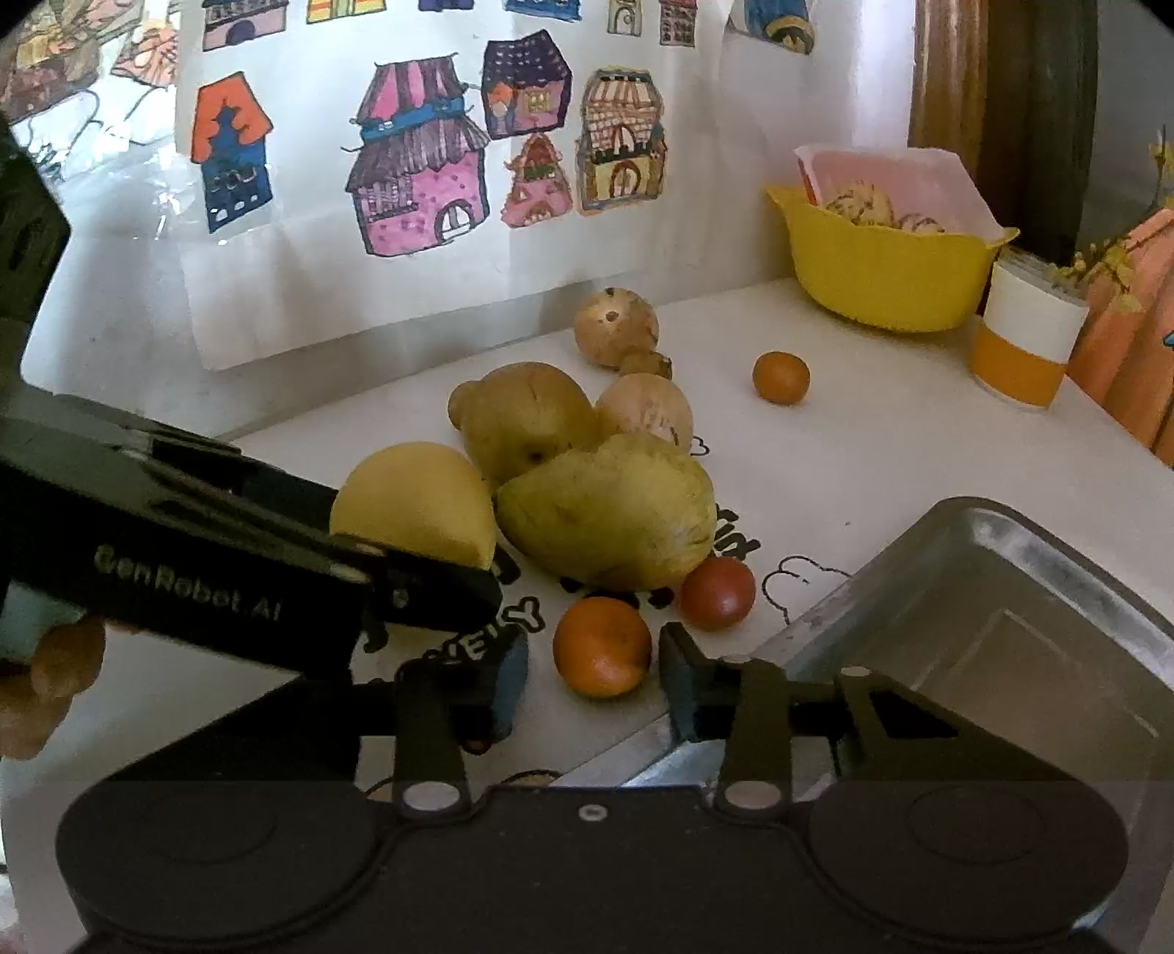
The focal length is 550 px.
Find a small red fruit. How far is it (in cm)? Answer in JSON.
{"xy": [717, 592], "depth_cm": 17.1}
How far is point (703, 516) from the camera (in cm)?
16.5
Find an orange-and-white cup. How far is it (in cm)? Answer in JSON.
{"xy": [1023, 344], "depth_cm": 28.5}
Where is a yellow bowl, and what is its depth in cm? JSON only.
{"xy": [881, 273], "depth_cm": 33.0}
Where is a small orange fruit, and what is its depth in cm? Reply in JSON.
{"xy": [602, 645], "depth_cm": 14.8}
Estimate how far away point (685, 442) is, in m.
0.236
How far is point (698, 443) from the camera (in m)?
0.265
